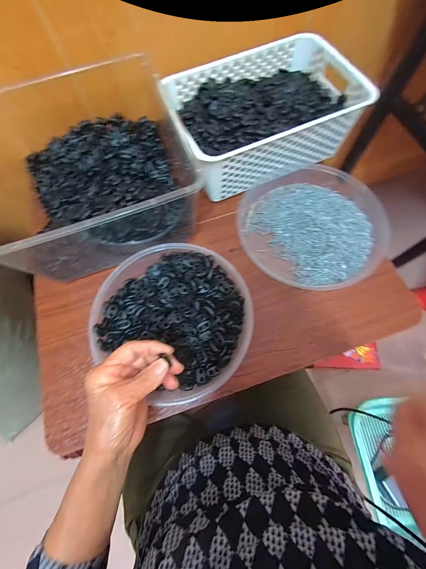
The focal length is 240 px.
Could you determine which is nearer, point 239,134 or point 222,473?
point 222,473

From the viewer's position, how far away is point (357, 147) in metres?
0.705

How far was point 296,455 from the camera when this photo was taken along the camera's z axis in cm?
32.7

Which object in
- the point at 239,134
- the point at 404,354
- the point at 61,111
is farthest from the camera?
the point at 404,354

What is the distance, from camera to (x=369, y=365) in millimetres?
709

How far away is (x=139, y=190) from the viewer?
39.5 centimetres

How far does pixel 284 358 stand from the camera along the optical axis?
1.144 ft

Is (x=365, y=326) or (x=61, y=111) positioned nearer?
(x=365, y=326)

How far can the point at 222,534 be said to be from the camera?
21.3 cm

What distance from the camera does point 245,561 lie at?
19.2 centimetres

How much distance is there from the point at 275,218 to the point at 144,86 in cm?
34.4

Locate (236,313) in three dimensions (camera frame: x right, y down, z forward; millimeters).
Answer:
(34, 41, 341)

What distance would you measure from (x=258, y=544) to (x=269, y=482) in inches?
3.16

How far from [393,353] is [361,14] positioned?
1037 millimetres

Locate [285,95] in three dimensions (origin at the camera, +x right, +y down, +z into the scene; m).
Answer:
(0.123, -0.320, 0.402)

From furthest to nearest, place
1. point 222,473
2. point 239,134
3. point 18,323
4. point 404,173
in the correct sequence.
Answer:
point 404,173 → point 18,323 → point 239,134 → point 222,473

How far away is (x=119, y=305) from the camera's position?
14.18 inches

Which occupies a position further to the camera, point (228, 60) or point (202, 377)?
point (228, 60)

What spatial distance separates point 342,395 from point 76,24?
112.0 centimetres

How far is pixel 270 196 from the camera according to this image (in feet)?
1.448

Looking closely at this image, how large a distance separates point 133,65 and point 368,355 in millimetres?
903

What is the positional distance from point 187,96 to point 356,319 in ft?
1.577

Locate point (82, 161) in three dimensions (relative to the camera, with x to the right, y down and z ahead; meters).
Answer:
(-0.238, -0.224, 0.431)
